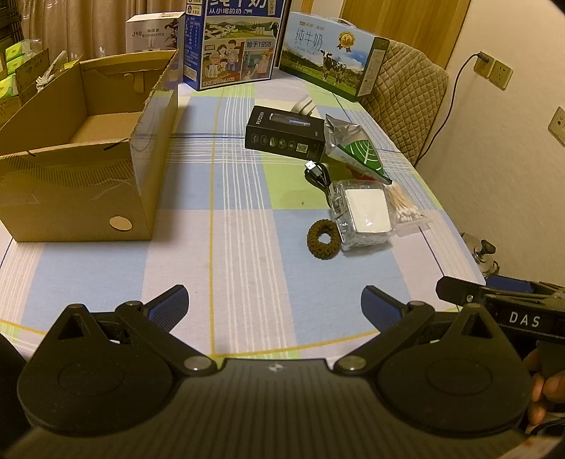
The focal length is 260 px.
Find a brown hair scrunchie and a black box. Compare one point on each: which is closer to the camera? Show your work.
Brown hair scrunchie: at (322, 250), depth ~ 28.9 cm
Black box: at (291, 134), depth ~ 39.3 cm
Depths: 28.9 < 39.3
Closer to the camera: brown hair scrunchie
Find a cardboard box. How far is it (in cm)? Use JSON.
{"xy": [85, 149], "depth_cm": 16.8}
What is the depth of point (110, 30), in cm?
104.7
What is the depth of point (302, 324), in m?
0.240
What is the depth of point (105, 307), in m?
0.210
